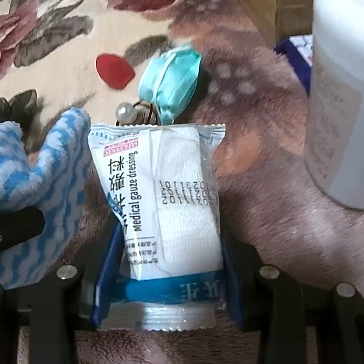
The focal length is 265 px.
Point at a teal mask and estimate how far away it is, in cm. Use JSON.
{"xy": [172, 81], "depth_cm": 22.3}
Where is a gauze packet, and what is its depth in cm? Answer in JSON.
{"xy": [163, 195], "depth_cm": 9.7}
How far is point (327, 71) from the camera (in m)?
0.110
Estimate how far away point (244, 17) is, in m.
0.319
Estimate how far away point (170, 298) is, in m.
0.084
